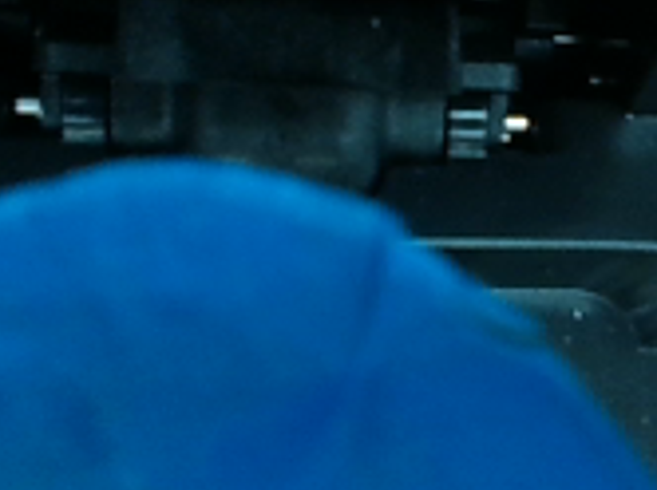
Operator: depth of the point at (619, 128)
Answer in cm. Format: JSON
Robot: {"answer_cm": 14.4}
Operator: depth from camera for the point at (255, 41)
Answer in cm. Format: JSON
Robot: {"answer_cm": 10.9}
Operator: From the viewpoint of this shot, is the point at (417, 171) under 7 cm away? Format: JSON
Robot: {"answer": false}
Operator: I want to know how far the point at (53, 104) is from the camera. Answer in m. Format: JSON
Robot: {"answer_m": 0.138}
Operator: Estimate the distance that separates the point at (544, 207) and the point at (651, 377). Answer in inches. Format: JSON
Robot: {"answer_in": 0.9}
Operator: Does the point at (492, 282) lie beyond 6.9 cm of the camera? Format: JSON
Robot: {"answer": true}
